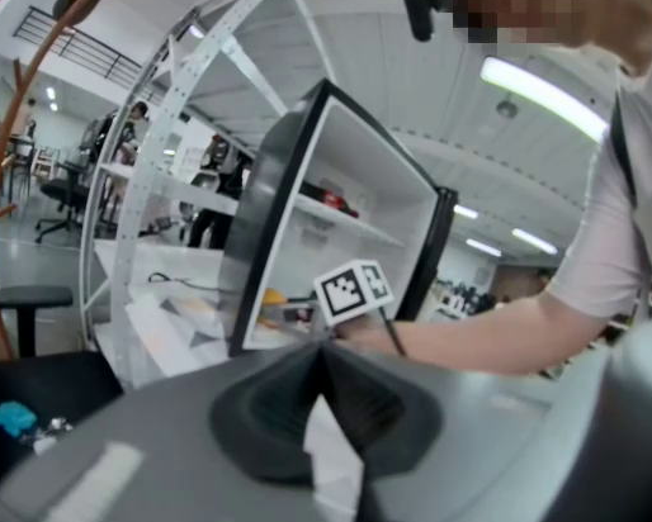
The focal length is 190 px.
Can you tell how far pixel [197, 246] is from the camera? Report lengths in feet. Leave out the unit. 5.4
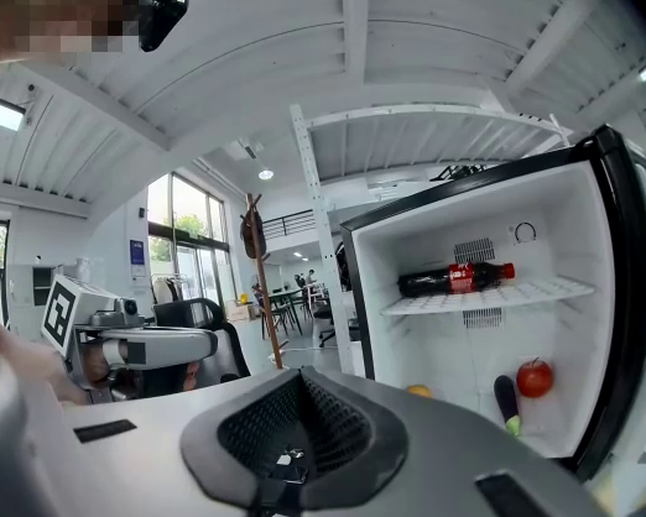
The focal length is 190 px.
Can you tell how far pixel [295, 220] is from the camera? Report lengths in feet. Leave out the unit. 21.3
